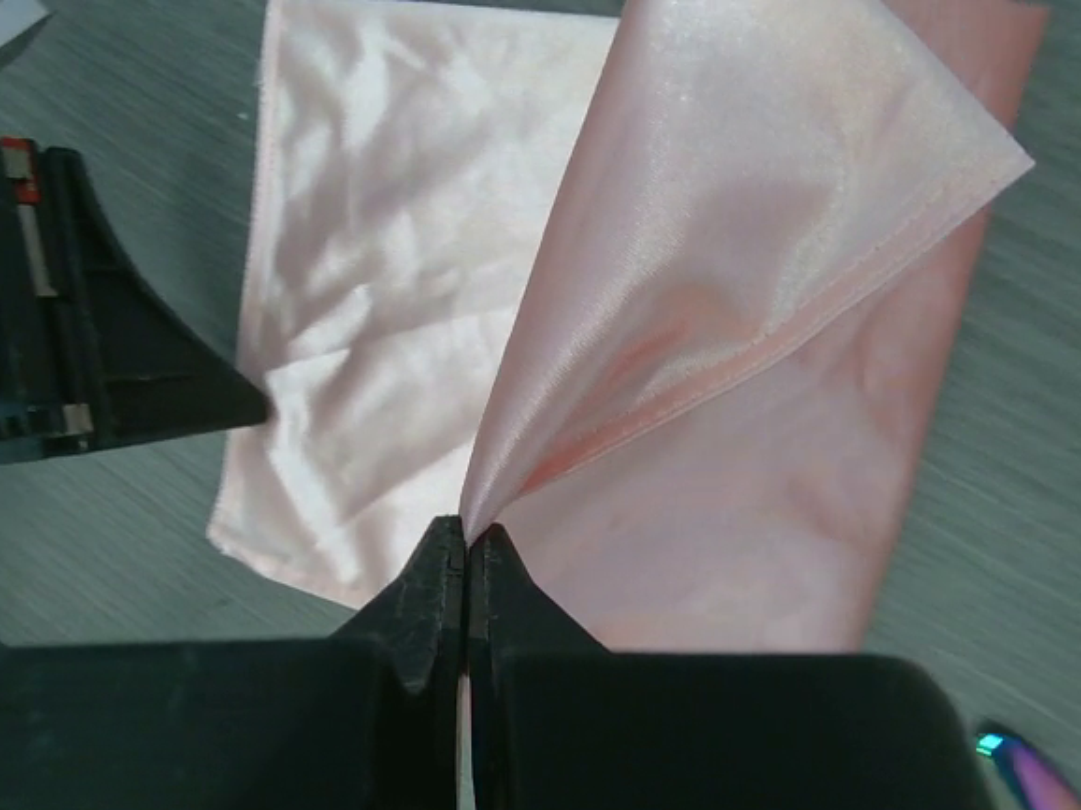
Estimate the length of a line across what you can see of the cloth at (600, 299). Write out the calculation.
Physical size: about 26.3 cm
Opposite edges: (248, 261), (951, 338)
Size in the image = sqrt((951 - 248)^2 + (338 - 261)^2) = 707 px
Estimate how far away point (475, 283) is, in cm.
28.1
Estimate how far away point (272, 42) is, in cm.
29.3
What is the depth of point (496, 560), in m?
0.116
